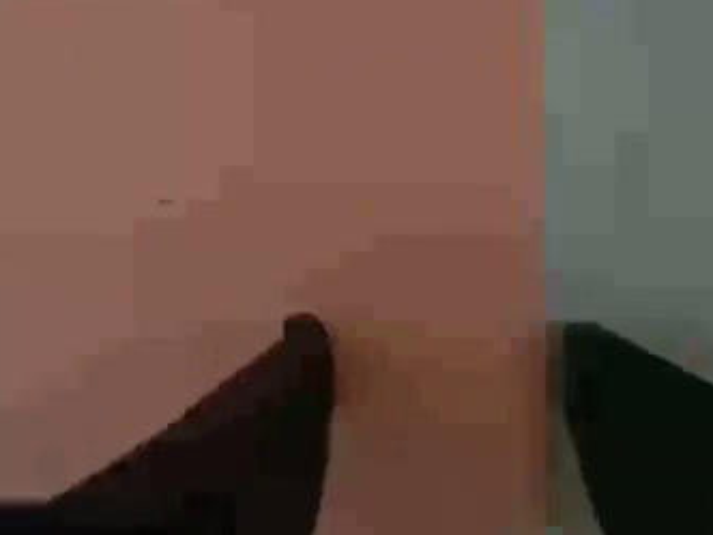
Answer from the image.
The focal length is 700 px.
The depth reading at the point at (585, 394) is 8.7cm.
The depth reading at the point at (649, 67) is 10.7cm.
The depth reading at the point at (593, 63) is 10.8cm.
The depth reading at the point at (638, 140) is 10.7cm.
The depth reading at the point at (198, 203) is 11.0cm.
